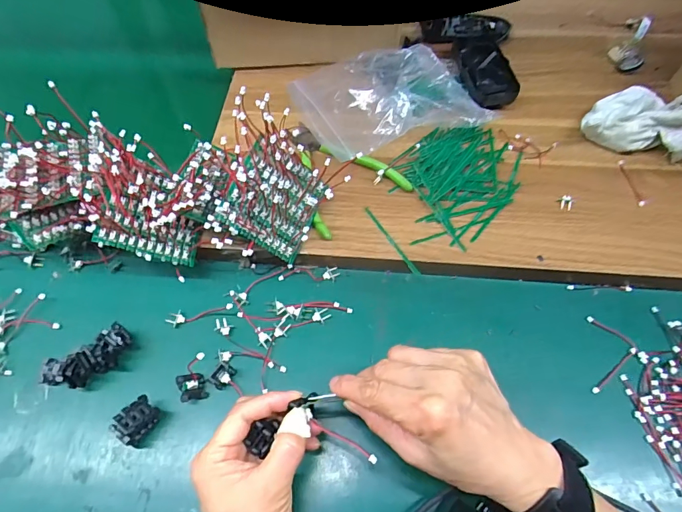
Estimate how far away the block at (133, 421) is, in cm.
33.8
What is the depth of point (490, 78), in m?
0.479
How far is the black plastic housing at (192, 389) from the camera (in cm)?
35.5
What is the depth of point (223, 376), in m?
0.350
